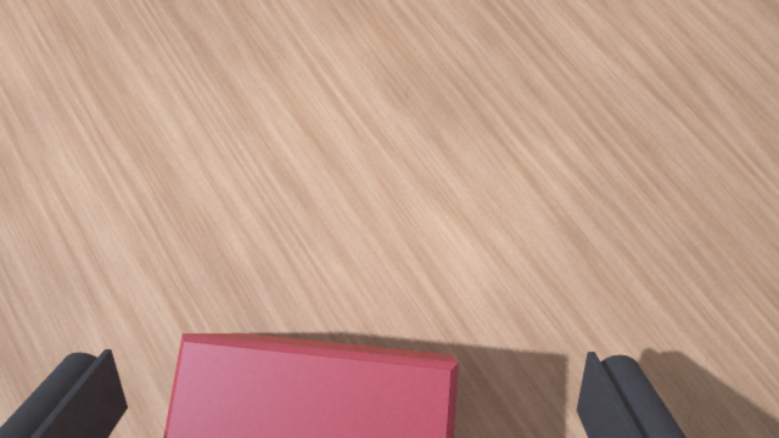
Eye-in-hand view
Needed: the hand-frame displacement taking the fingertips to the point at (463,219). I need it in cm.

2.7cm right, 1.9cm up and 3.9cm forward

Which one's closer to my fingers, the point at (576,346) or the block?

the block

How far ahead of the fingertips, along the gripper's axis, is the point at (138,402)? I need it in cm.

1.6cm

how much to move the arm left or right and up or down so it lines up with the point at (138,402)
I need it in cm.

5.6cm left and 2.2cm down

